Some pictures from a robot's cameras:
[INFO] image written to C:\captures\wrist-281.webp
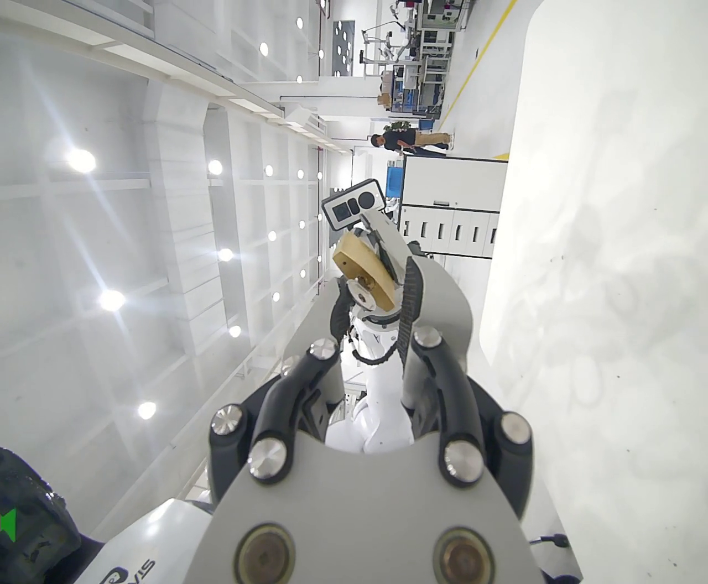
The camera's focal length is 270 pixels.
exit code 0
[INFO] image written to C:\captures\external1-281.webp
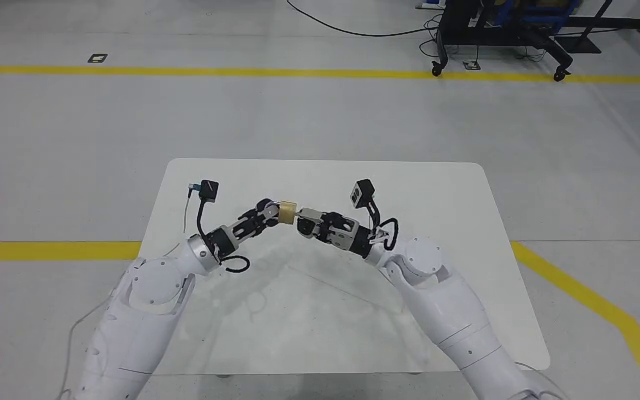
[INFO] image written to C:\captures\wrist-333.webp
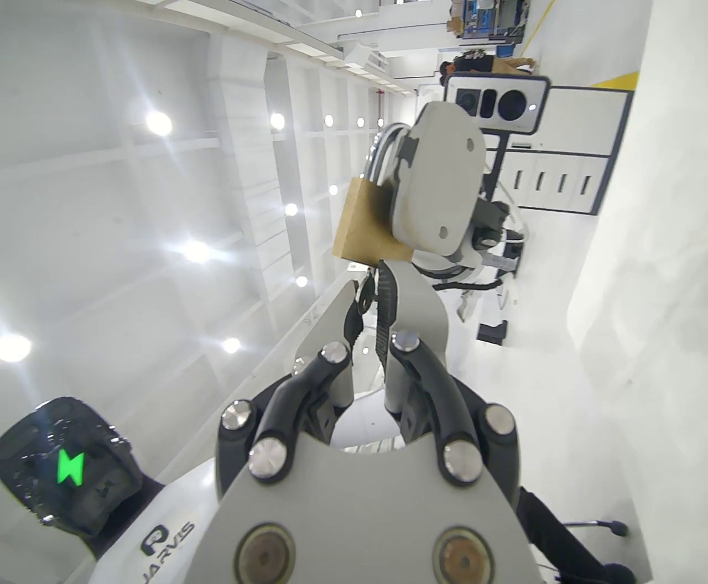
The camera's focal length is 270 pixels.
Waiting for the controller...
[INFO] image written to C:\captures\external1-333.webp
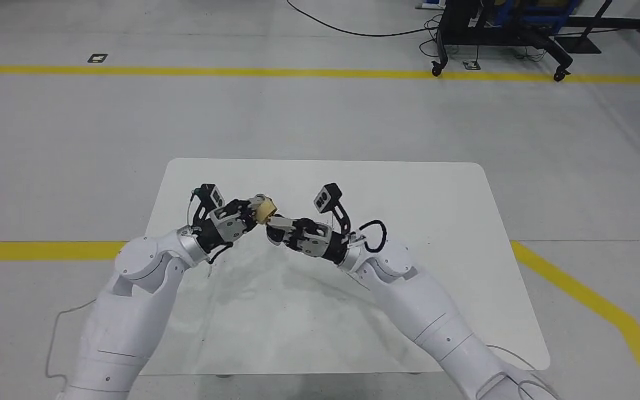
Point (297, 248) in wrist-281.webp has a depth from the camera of 6.5m.
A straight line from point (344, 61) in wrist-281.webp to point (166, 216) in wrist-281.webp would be 5.4m long.
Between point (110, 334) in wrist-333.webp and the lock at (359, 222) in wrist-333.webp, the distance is 4.0m.
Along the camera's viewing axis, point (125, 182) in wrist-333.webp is 2.6m out.
